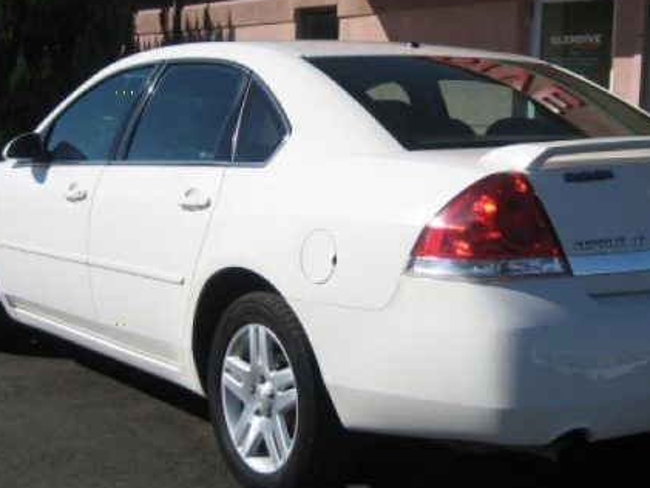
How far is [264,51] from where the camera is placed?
4651mm

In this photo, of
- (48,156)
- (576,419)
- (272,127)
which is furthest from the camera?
(48,156)

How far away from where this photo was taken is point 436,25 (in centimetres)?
1186

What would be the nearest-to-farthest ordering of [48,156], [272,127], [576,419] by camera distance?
[576,419], [272,127], [48,156]

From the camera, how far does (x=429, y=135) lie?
4082 mm

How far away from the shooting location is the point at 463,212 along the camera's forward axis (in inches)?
137

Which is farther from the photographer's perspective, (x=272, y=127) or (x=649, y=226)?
(x=272, y=127)

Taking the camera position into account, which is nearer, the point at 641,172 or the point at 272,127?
the point at 641,172

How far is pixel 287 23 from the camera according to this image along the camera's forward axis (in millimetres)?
14107

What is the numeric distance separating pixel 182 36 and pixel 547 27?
23.4 feet

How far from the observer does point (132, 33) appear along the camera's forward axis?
15.5m

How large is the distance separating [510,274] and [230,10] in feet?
40.8

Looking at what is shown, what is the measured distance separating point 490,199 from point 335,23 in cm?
1031

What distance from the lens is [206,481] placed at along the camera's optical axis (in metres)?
4.45

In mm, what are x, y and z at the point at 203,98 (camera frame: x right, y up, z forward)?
(-497, 599, 4881)

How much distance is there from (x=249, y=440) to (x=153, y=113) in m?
1.65

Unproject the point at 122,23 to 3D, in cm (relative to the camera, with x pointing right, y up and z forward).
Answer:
(-253, 277, 1506)

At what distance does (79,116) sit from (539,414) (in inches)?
127

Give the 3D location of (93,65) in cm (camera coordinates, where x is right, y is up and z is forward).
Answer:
(-279, 216, 1452)

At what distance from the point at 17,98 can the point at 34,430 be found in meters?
9.42

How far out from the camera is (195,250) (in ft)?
14.6

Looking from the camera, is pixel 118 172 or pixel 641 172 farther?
pixel 118 172

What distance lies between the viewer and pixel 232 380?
4.28m
